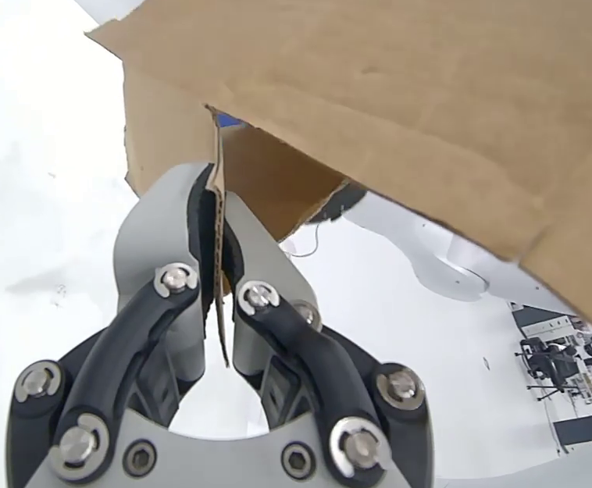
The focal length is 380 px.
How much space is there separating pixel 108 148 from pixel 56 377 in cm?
44.5

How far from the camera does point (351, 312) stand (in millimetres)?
2657

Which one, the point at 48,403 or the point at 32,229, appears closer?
the point at 48,403

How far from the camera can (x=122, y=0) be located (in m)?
1.700

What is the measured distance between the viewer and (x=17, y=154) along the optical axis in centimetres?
33.4

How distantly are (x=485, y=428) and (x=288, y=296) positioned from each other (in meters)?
4.305

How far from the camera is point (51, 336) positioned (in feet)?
1.027

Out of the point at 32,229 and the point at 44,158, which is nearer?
the point at 32,229

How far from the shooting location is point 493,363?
4.743 meters

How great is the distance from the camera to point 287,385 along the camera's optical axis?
0.084 meters

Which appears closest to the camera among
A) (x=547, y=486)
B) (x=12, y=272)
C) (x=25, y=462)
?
(x=25, y=462)

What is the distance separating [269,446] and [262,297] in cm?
3.2

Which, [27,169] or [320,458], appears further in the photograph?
[27,169]

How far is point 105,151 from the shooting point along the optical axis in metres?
0.436

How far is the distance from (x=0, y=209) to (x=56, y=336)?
0.438 ft

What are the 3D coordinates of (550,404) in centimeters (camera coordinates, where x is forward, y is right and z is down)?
(559.0, 326.1, 205.4)

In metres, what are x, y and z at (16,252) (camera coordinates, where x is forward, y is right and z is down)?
(0.307, -0.259, 0.012)

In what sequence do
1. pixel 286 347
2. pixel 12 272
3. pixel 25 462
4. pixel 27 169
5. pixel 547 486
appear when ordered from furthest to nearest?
pixel 547 486 > pixel 27 169 > pixel 12 272 > pixel 286 347 > pixel 25 462

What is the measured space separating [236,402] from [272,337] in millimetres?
438

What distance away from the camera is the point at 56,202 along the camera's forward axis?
1.169ft

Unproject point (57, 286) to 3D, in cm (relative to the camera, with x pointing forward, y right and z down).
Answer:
(33.1, -22.9, 4.5)

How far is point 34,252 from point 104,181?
13.1 cm

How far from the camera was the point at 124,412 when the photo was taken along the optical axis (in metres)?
0.065
